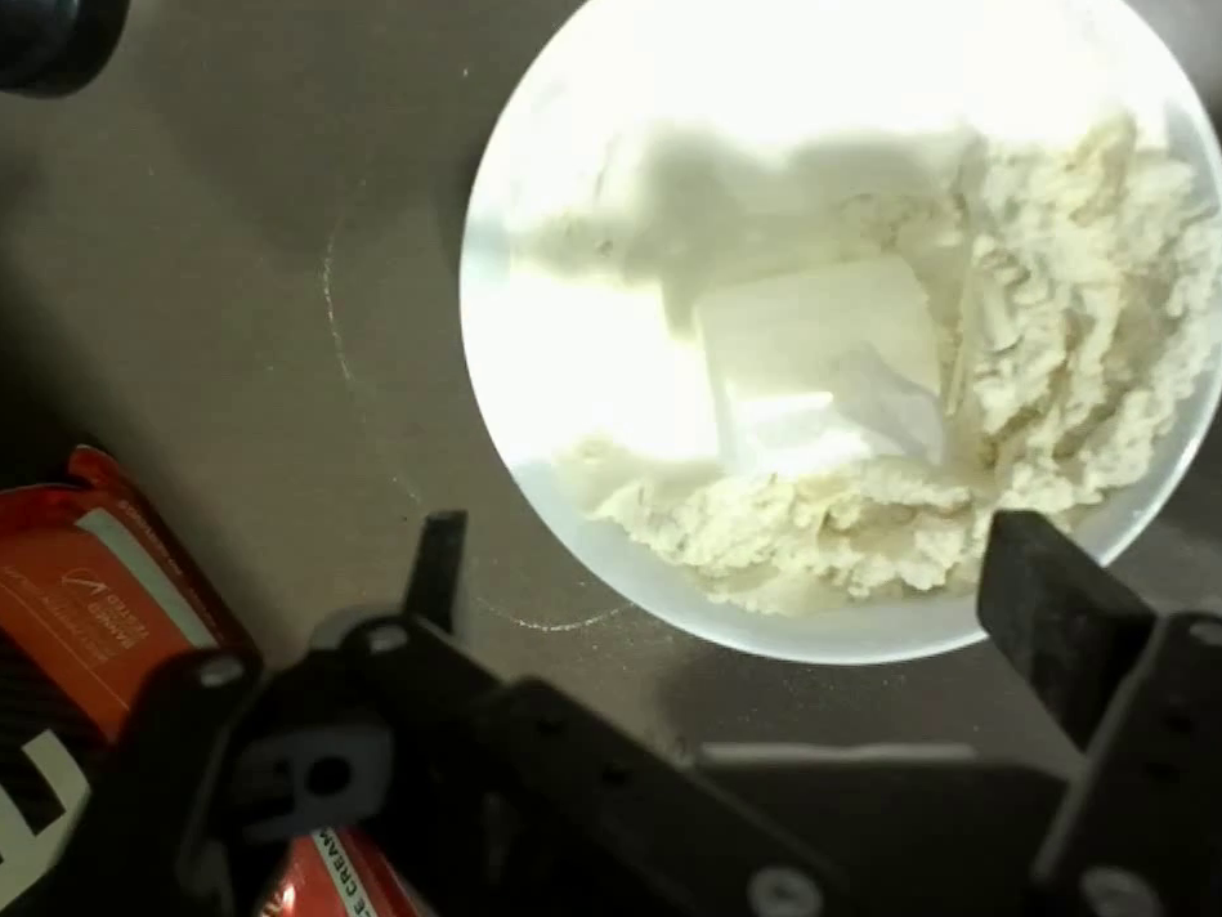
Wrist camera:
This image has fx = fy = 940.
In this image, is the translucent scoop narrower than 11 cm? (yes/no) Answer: yes
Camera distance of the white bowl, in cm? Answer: Looks like 19.5 cm.
